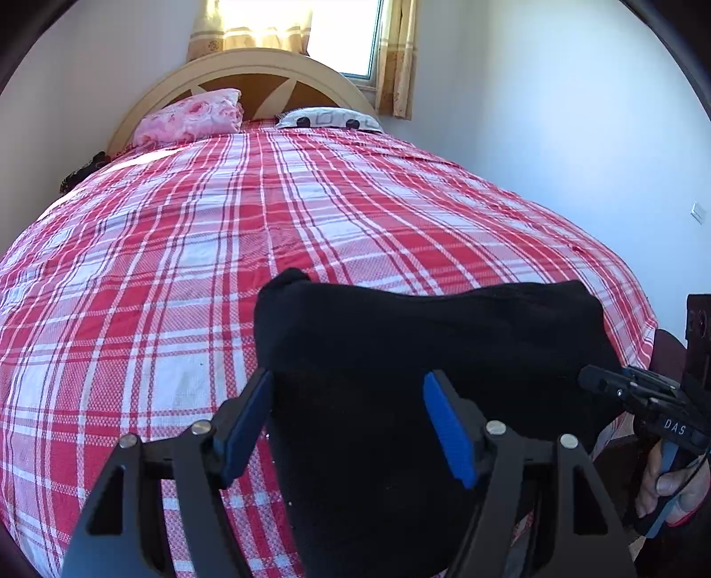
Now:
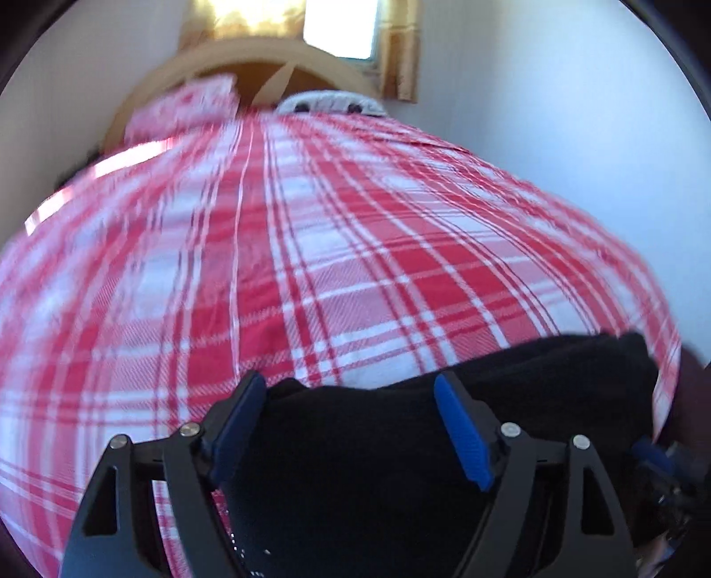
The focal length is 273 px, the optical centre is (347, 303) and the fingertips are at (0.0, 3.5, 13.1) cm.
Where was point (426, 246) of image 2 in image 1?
[421, 233]
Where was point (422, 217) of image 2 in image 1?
[417, 215]
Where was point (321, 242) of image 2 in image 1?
[338, 228]
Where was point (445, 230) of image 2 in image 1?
[436, 224]
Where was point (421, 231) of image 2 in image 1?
[417, 224]
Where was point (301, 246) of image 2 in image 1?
[323, 231]
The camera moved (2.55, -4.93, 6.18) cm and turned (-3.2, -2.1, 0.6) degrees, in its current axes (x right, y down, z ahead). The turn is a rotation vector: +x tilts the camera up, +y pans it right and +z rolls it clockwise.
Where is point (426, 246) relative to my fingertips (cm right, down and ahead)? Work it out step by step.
In image 1: (421, 233)
Lens distortion: too large to triangulate
Depth by eye ≈ 24.0 cm
Right of the camera ≈ 7.2 cm
Down from the camera ≈ -5.3 cm
Offset = (right, down, depth) - fingertips = (7.2, -5.3, 24.0) - (0.0, 3.5, 13.1) = (7.2, -8.8, 10.9) cm
Between the fingers? no
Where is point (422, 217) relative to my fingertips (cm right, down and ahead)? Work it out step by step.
In image 1: (417, 215)
Lens distortion: too large to triangulate
Depth by eye ≈ 30.2 cm
Right of the camera ≈ 8.8 cm
Down from the camera ≈ -10.1 cm
Offset = (right, down, depth) - fingertips = (8.8, -10.1, 30.2) - (0.0, 3.5, 13.1) = (8.8, -13.6, 17.1) cm
Between the fingers? no
